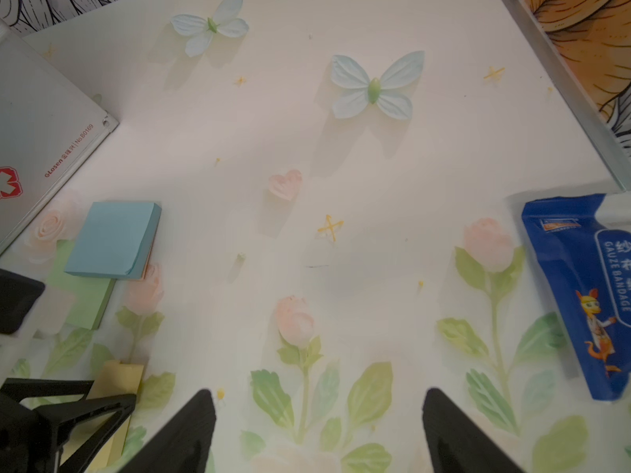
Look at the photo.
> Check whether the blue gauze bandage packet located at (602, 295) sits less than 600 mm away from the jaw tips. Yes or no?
Yes.
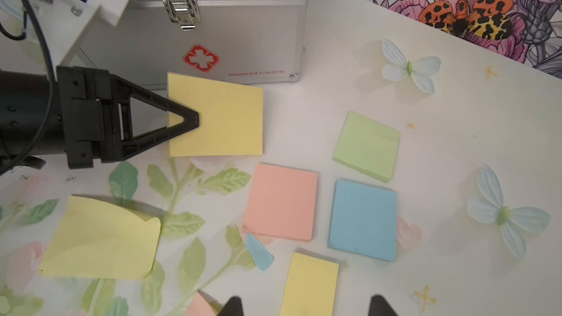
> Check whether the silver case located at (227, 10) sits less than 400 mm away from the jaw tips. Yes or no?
Yes.
